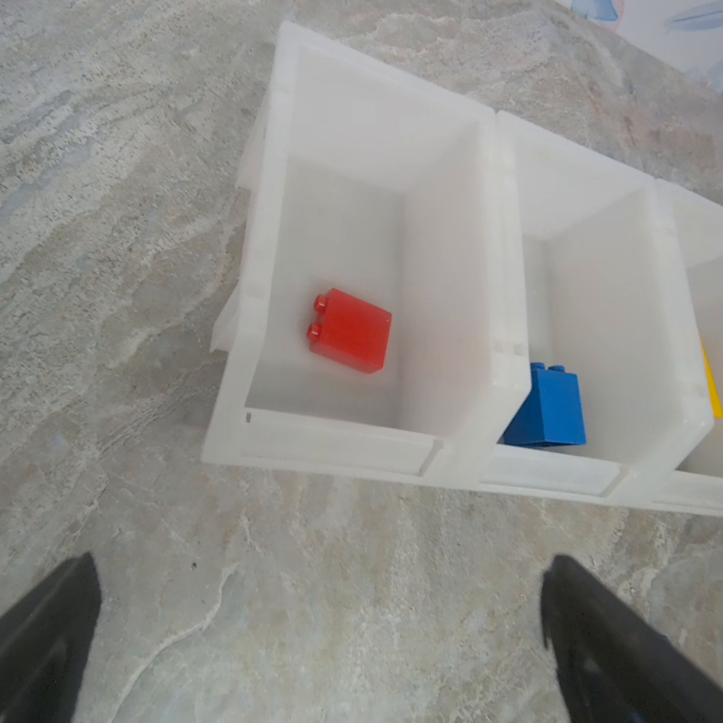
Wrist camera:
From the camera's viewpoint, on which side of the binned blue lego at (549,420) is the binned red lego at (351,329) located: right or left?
left
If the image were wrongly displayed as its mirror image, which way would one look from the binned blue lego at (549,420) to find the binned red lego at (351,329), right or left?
right
